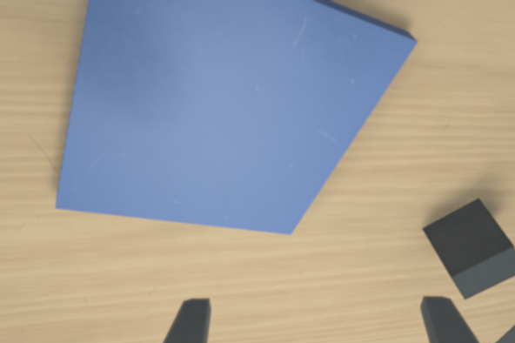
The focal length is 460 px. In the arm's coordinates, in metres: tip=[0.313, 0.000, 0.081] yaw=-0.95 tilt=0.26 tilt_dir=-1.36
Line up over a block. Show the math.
Block: at (473, 249)
Spot straight below the gripper: (267, 158)
Error right in the picture ~ 0.104 m
Error up in the picture ~ -0.071 m
Picture right, in the arm's axes = (cos(yaw), sin(yaw)) = (cos(-0.95), sin(-0.95)) = (0.582, -0.813)
Picture up, in the arm's axes = (-sin(yaw), cos(yaw)) = (0.813, 0.582)
Move = error right * picture right + error up * picture up = 0.104 * (0.582, -0.813) + (-0.071) * (0.813, 0.582) = (0.003, -0.126) m
New position = tip + move = (0.313, 0.000) + (0.003, -0.126) = (0.316, -0.126) m
Distance to move = sqrt(0.003**2 + (-0.126)**2) = 0.126 m
Lined up to begin with (within 0.02 m)? 0.126 >= 0.02, so no
